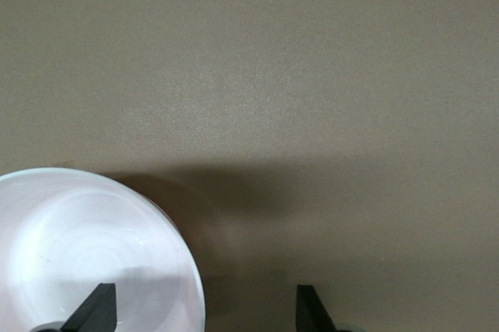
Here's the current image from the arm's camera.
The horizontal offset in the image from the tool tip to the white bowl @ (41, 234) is 3.5 inches to the left.
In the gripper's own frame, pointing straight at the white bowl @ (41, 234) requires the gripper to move up.
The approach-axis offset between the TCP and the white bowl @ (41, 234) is 0.5 inches.
